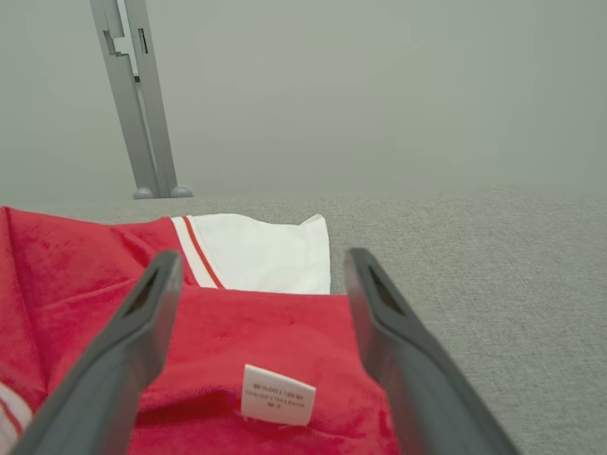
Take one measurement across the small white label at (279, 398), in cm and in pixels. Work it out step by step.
Physical size ≈ 2.6 cm
Edges: (242, 390), (312, 405)
Size in pixels = √((312 − 242)² + (405 − 390)²) = 72 px
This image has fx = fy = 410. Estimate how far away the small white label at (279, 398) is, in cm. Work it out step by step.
Depth = focal length × physical size ÷ size in pixels = 410 × 2.6 ÷ 72 = 14.8 cm
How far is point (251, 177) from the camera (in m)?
0.748
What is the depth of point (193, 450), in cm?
16.9
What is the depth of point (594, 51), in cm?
61.6
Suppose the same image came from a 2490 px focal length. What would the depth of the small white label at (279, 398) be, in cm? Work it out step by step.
Depth = focal length × physical size ÷ size in pixels = 2490 × 2.6 ÷ 72 = 89.9 cm
